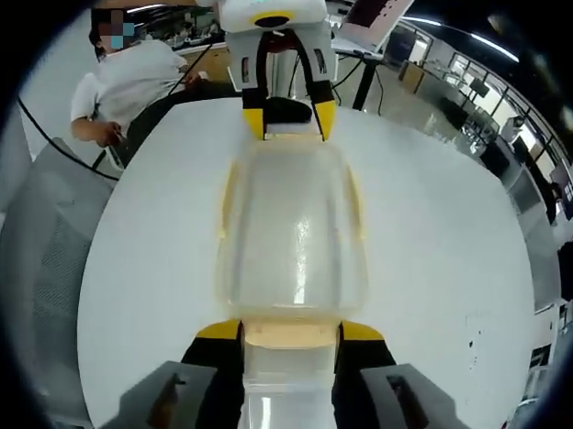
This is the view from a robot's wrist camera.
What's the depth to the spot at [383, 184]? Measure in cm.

Roughly 26.0 cm.

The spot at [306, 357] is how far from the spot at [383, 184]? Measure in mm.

They're about 247 mm apart.

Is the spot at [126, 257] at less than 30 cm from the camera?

Yes.

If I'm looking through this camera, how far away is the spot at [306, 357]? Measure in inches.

It's 5.6 in away.

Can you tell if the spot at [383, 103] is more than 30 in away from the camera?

Yes.

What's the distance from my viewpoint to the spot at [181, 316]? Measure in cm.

Close to 15.1 cm.

